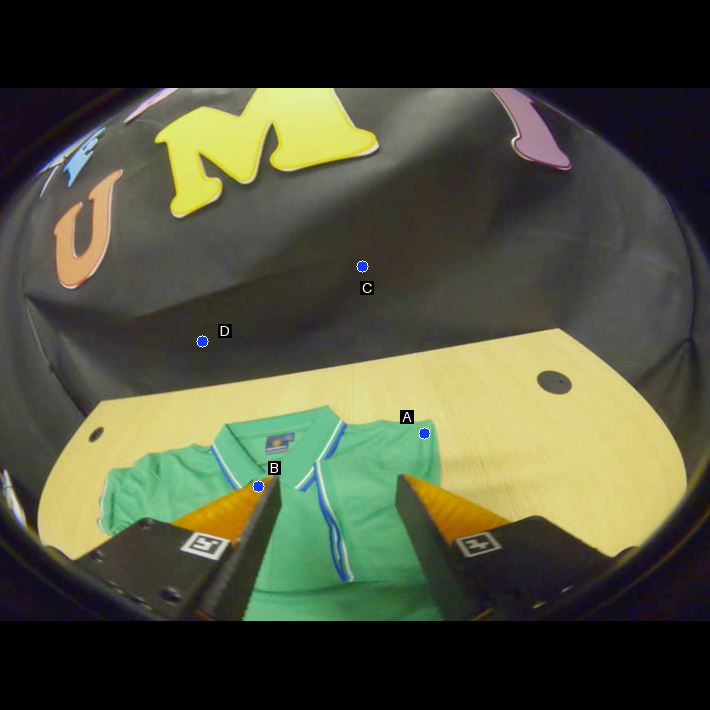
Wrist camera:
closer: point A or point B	Point B
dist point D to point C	33.0 centimetres
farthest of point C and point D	Point D
